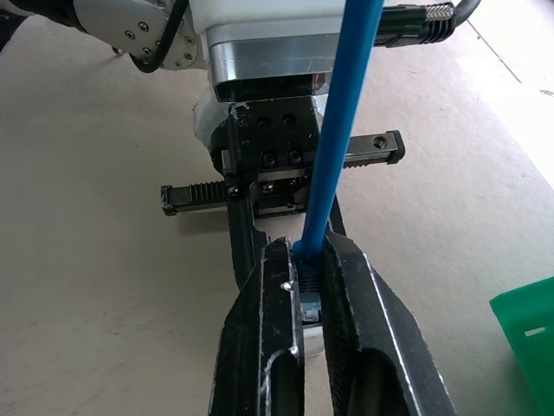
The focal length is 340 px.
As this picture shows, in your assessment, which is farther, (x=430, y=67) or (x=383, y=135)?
(x=430, y=67)

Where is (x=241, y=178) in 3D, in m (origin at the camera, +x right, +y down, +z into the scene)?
(-0.011, -0.011, 0.128)

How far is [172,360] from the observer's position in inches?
5.38

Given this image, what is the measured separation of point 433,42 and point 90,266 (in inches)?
6.45

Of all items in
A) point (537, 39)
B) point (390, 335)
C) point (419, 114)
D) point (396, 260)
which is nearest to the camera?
point (390, 335)

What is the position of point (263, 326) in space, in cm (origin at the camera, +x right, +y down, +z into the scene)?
(-0.2, 2.1, 6.2)

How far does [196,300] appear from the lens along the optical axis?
0.491 ft

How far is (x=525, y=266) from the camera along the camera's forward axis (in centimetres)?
16.6

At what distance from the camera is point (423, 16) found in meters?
0.101

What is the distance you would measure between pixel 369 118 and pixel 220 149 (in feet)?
0.402

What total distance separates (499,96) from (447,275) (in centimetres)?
15.1

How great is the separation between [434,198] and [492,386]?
93 millimetres

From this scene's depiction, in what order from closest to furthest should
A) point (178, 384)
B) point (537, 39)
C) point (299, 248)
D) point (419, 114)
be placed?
1. point (299, 248)
2. point (178, 384)
3. point (419, 114)
4. point (537, 39)

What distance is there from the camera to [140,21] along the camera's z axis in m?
0.182

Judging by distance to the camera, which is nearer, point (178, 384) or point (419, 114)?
point (178, 384)

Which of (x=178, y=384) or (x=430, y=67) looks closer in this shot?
(x=178, y=384)

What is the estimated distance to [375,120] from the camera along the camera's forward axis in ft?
0.721

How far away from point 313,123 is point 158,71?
0.534ft

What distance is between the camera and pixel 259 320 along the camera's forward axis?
63 mm

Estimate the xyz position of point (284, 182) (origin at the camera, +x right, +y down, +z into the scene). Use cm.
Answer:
(0.5, -1.0, 13.7)

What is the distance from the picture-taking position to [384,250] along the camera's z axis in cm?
16.9

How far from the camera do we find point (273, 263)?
7.5 centimetres

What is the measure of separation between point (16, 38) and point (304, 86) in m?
0.251
